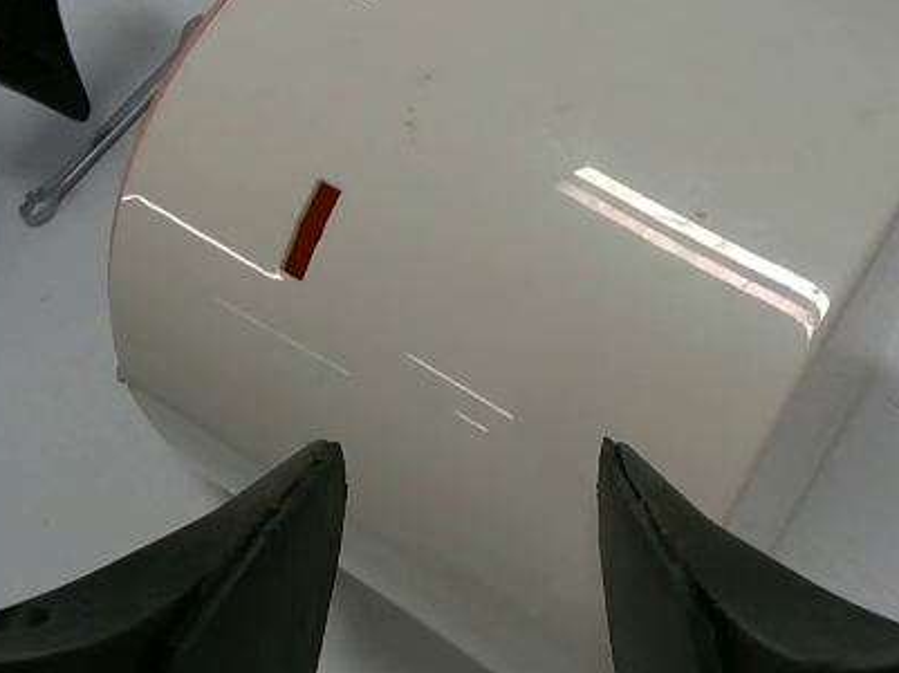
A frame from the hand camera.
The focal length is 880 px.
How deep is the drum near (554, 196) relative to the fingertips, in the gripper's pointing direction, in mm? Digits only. 59
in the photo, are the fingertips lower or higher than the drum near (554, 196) lower
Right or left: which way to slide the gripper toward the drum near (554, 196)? right
